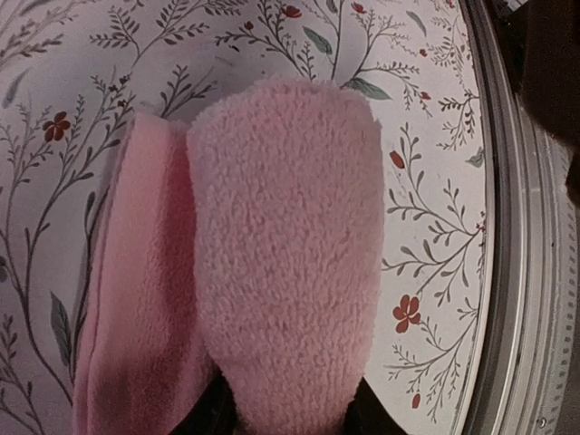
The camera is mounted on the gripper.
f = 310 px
Work out how far left or right the plain pink terry towel seen at (146, 367) is from the claw. Roughly is fine.
Answer:
Left by 51 mm.
At what distance from the camera does the plain pink terry towel seen at (146, 367) appear? Roughly is fine.
Answer:
Approx. 94 mm.
